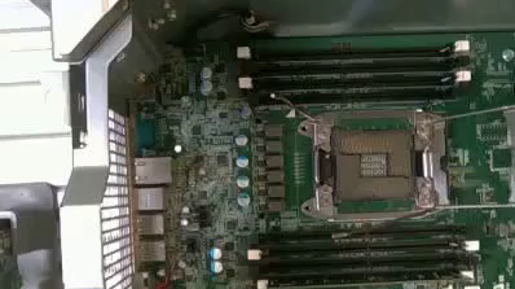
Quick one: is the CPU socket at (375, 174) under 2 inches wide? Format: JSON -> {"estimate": false}
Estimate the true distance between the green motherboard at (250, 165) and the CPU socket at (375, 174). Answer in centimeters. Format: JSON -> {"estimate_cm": 8.7}
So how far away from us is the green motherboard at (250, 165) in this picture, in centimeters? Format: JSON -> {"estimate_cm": 35.5}
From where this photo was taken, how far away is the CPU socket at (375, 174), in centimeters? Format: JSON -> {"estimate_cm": 35.4}
